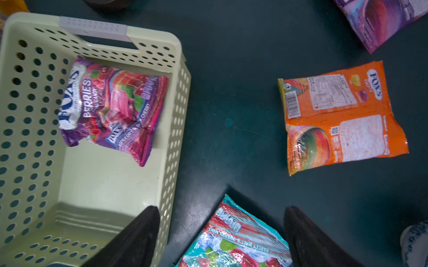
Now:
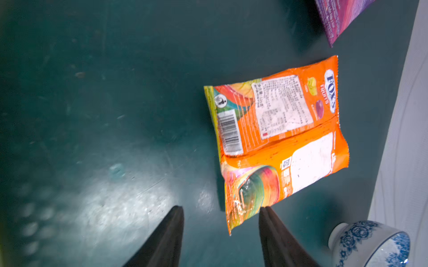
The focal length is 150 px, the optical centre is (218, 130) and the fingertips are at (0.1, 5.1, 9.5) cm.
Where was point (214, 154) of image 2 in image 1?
[280, 123]
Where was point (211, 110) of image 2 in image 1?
[281, 91]
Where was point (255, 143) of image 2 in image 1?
[309, 111]
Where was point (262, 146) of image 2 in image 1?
[315, 114]
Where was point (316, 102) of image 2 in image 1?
[359, 90]
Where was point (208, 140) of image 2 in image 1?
[278, 114]
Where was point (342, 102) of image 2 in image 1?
[394, 98]
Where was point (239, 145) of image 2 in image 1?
[298, 111]
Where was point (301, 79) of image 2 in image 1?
[346, 76]
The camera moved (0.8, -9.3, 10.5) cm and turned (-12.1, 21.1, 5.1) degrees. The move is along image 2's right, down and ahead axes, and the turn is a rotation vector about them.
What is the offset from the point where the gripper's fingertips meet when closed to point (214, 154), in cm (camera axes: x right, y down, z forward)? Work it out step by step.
In image 1: (280, 123)
Lens distortion: small
Without the rotation = (280, 123) rotated by (12.1, -21.1, -5.1) degrees = (220, 89)
Shift in y = 89 − 154 = -65 px
Pixels from centre = 89 − 130 = -41 px
Depth = (focal length × move down − pixels from centre × move ahead) / shift = (150 × (-9.3) − (-41) × 10.5) / (-65) = (-1395 − (-430.5)) / (-65) = -964.5 / (-65) = 14.8 cm
Right of the camera = (x − centre x) × depth / focal length = (214 − 218) × 14.8 / 150 = -0.4 cm
Down from the camera = (y − centre y) × depth / focal length = (154 − 130) × 14.8 / 150 = 2.4 cm
Offset = (right, down, depth) − fingertips = (-0.4, 2.4, 14.8) − (0.1, 5.1, 9.5) = (-0.5, -2.7, 5.3) cm
Between the fingers? no
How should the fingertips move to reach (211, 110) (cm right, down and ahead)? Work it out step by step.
In image 1: (281, 91)
Lens distortion: small
Without the rotation = (281, 91) rotated by (12.1, -21.1, -5.1) degrees = (220, 56)
Shift in y = 56 − 110 = -54 px
Pixels from centre = 56 − 130 = -74 px
Depth = (focal length × move down − pixels from centre × move ahead) / shift = (150 × (-9.3) − (-74) × 10.5) / (-54) = (-1395 − (-777)) / (-54) = -618 / (-54) = 11.4 cm
Right of the camera = (x − centre x) × depth / focal length = (211 − 218) × 11.4 / 150 = -0.5 cm
Down from the camera = (y − centre y) × depth / focal length = (110 − 130) × 11.4 / 150 = -1.5 cm
Offset = (right, down, depth) − fingertips = (-0.5, -1.5, 11.4) − (0.1, 5.1, 9.5) = (-0.6, -6.6, 1.9) cm
Between the fingers? no
